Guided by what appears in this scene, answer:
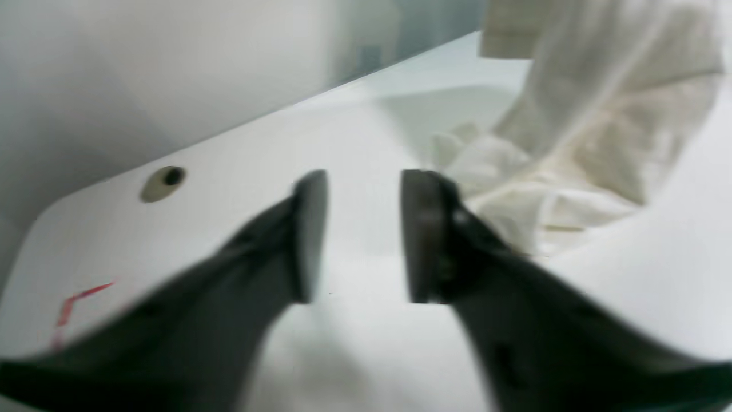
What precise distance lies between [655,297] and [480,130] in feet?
0.66

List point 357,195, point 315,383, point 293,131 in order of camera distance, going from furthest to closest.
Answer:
1. point 293,131
2. point 357,195
3. point 315,383

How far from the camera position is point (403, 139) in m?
0.35

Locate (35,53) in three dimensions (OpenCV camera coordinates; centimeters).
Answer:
(-45.8, -21.2, 41.1)

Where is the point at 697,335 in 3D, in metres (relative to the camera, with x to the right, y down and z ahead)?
(0.187, 0.072, 0.175)

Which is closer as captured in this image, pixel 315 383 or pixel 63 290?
pixel 315 383

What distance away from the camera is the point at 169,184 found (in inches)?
16.96

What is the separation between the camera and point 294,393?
0.21 m

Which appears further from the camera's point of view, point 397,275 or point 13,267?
point 13,267

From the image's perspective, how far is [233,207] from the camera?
0.36m

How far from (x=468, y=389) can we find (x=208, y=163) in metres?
0.42

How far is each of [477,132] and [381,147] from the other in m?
0.10

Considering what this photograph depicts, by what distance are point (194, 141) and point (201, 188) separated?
163 mm

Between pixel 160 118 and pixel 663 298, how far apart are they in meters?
0.63

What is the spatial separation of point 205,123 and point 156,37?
0.427ft

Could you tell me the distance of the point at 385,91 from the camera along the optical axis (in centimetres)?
42.6

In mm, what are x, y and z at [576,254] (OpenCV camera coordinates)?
(146, 32, 221)

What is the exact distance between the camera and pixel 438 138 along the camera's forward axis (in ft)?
1.10

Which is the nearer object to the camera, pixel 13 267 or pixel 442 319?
pixel 442 319

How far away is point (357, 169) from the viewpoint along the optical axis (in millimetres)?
341

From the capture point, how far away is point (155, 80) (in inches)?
18.08

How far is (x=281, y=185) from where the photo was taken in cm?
36.0

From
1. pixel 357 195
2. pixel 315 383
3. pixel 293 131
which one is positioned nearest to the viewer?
pixel 315 383
